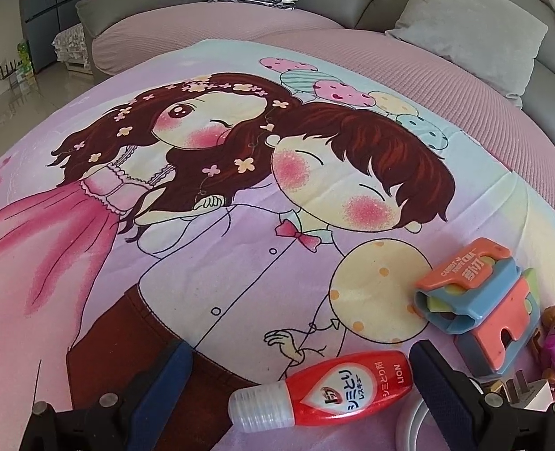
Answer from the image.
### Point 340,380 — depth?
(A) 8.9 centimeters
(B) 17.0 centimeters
A

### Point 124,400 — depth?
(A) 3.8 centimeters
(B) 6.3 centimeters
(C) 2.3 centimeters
B

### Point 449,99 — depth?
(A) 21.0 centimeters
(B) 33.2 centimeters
B

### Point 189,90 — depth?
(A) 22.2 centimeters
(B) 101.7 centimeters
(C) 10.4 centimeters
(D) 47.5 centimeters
A

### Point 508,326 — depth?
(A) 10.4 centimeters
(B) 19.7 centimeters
A

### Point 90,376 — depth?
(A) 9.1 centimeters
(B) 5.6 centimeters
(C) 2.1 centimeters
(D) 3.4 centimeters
A

